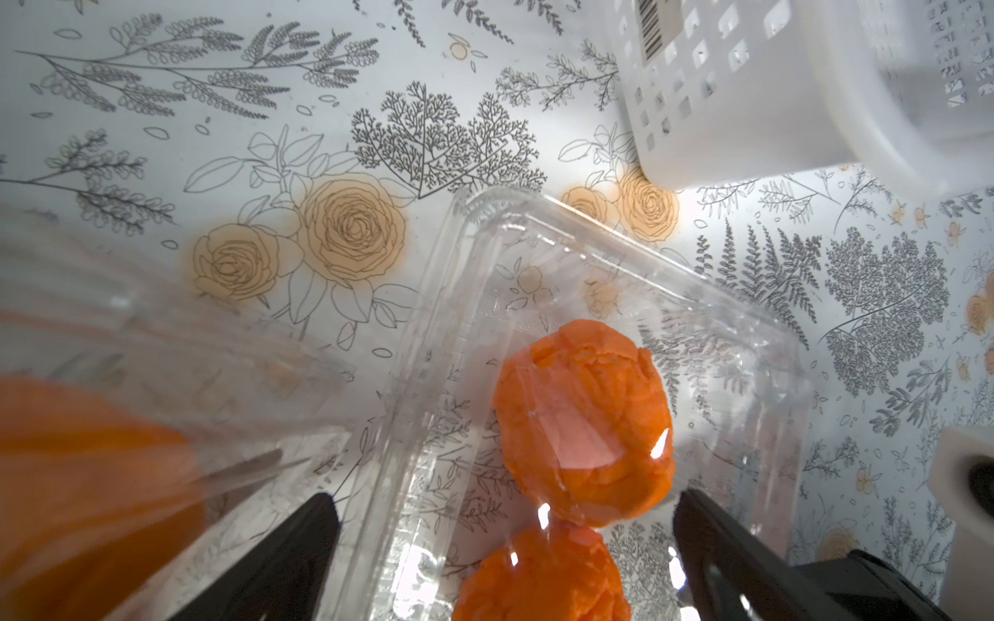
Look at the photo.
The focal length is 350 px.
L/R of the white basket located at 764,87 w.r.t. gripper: Right
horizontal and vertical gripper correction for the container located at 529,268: Right 1.3cm, up 3.1cm
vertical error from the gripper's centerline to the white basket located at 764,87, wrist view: Up 9.6cm
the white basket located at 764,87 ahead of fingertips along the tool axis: 5.3cm
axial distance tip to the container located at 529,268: 8.9cm
